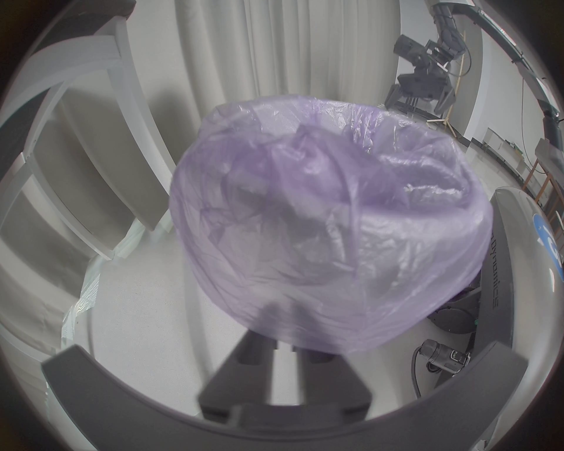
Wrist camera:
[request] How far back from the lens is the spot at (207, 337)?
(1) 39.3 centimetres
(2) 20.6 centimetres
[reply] 2
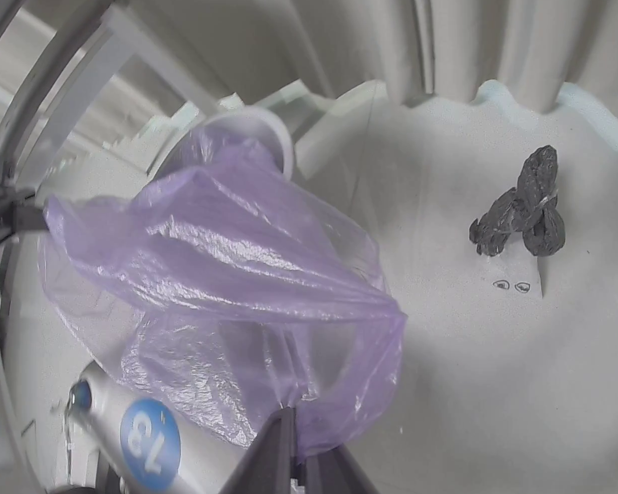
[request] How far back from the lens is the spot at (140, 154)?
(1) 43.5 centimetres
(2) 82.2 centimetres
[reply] 2
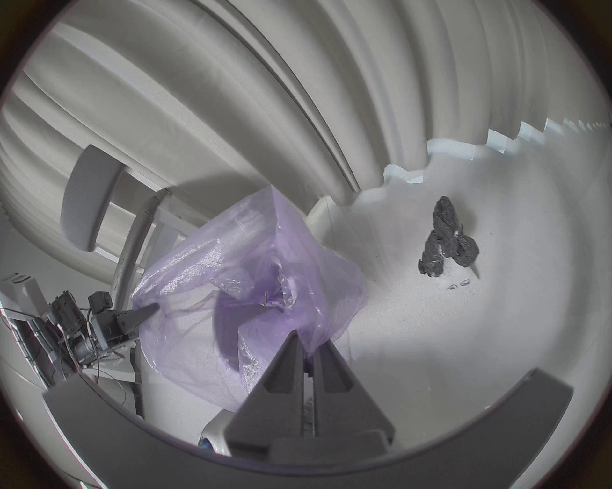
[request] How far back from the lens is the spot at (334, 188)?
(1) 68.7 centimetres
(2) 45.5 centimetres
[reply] 2
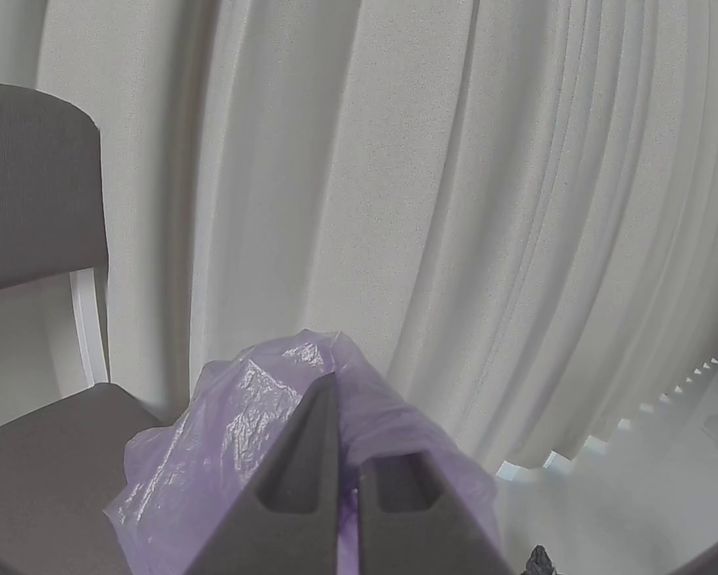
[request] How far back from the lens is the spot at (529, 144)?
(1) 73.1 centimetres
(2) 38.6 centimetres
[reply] 2
